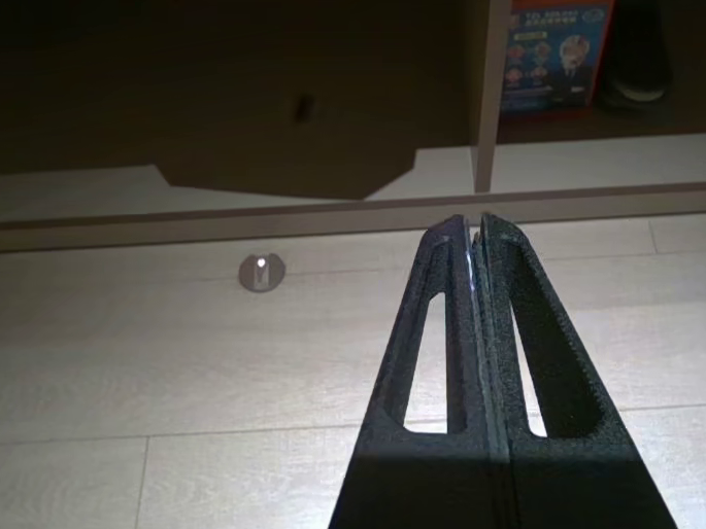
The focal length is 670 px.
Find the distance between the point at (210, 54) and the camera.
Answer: 93.4 centimetres
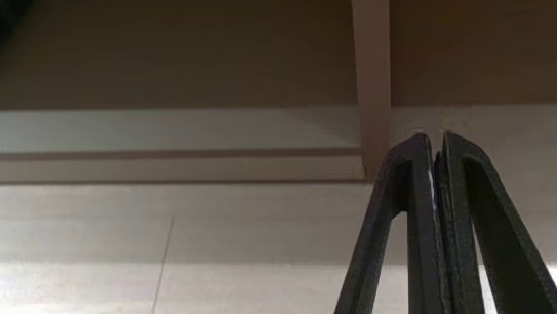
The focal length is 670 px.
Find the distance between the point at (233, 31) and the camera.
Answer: 100.6 centimetres
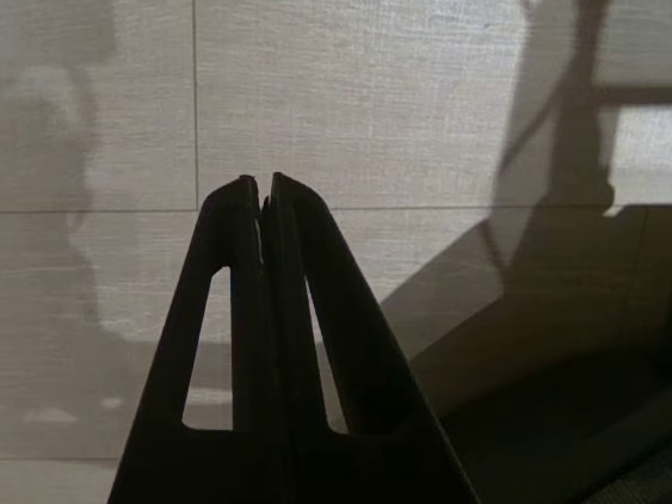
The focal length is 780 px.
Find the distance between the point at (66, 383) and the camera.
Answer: 51.5 centimetres
